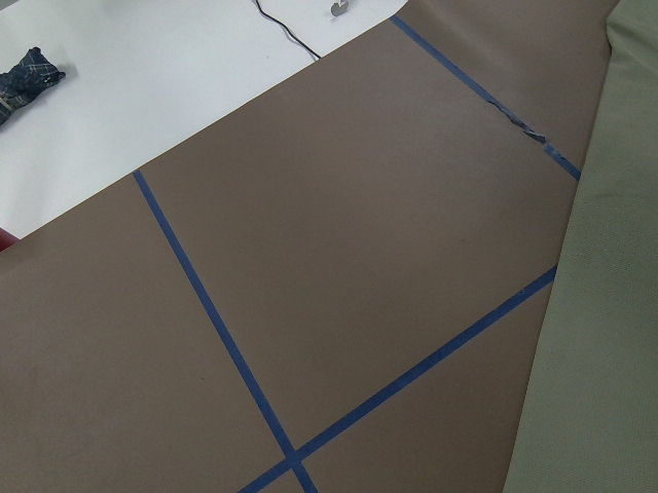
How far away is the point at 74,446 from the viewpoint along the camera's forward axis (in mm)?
467

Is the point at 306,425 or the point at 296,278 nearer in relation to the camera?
the point at 306,425

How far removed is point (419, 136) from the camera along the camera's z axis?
1.839ft

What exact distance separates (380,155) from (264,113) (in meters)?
0.167

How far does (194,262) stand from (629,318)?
1.440ft

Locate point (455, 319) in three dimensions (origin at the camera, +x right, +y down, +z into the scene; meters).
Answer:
(0.122, 0.068, 0.462)

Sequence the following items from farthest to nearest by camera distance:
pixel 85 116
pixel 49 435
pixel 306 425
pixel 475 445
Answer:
pixel 85 116 > pixel 49 435 > pixel 306 425 > pixel 475 445

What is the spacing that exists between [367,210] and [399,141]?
0.322 ft

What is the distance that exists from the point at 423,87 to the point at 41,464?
0.584 metres

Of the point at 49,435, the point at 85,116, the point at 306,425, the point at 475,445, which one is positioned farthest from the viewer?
the point at 85,116

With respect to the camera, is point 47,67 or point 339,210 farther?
point 47,67

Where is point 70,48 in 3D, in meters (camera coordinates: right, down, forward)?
(-0.487, -0.377, 0.895)

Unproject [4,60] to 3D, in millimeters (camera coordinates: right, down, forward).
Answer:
(-623, -363, 910)

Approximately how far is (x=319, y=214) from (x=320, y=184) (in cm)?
4.0

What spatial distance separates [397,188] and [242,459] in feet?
1.046

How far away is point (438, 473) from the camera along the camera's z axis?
0.407m

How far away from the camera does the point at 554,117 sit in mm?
541

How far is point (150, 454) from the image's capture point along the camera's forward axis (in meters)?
0.452

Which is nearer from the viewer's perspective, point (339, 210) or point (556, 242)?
point (556, 242)

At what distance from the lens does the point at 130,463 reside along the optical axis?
45.1cm

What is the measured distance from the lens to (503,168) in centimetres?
52.4

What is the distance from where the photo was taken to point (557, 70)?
1.869 ft

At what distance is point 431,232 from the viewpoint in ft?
1.657
